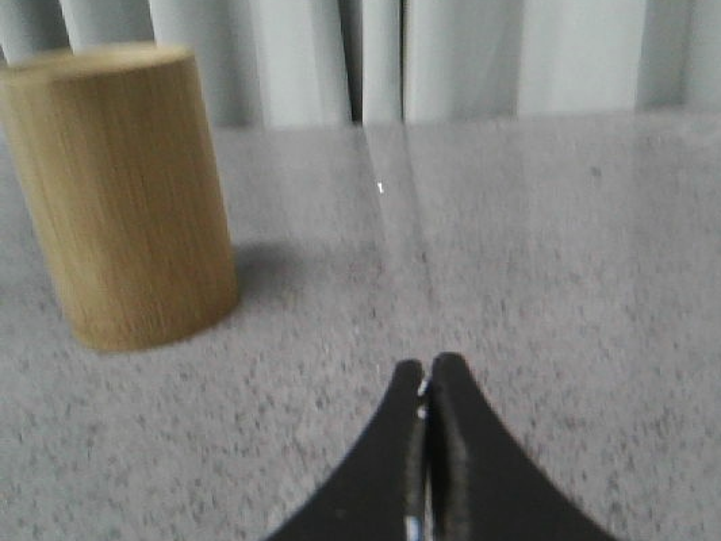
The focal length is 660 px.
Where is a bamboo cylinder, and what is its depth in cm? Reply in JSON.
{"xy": [121, 192], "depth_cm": 27.4}
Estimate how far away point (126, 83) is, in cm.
26.4
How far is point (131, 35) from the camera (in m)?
0.687
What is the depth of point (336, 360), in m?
0.289
